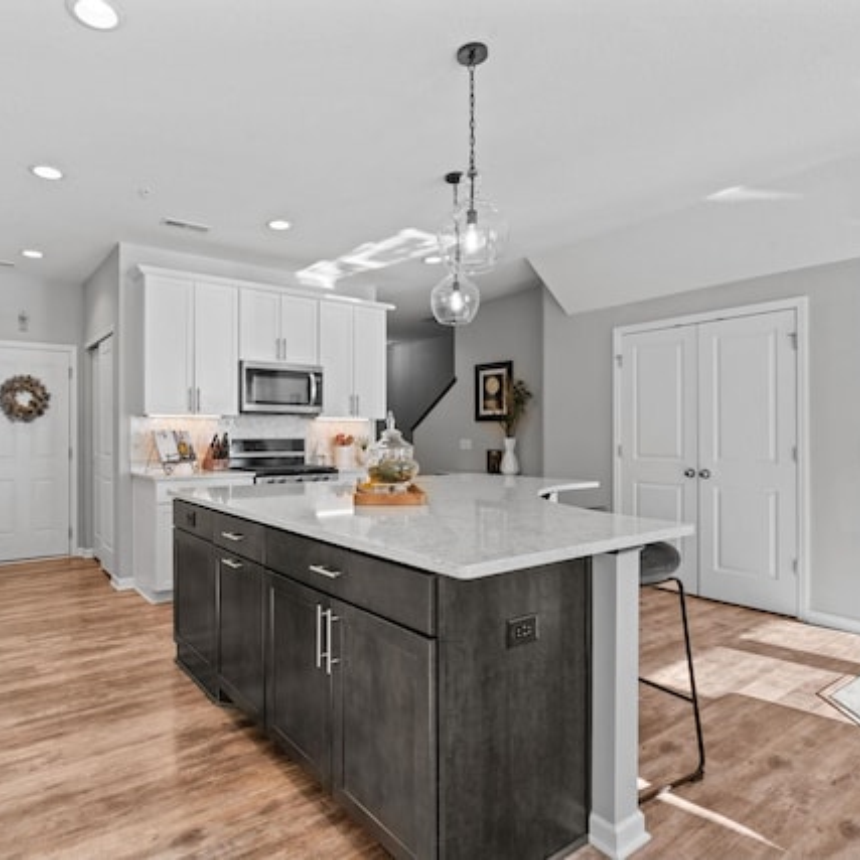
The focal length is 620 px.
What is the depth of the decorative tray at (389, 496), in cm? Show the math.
Edges: (353, 496), (425, 495)
True size ≈ 29.4 cm
Apparent size = √((425 − 353)² + (496 − 495)²) = 72 px
Depth = focal length × true size / apparent size = 620 × 29.4 / 72 = 253.2 cm
